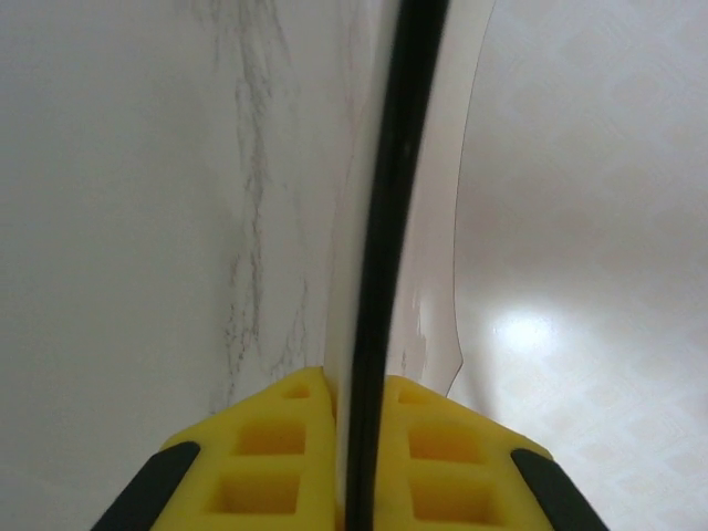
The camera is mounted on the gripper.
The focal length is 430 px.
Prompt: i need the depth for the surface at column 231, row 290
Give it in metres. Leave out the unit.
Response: 0.150

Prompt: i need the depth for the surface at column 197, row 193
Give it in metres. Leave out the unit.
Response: 0.131

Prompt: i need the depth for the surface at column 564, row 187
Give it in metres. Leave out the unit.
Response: 0.339

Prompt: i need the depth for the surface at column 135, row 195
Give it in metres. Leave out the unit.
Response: 0.107

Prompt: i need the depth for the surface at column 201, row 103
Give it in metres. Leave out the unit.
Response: 0.133

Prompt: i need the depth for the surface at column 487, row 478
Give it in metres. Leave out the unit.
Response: 0.057

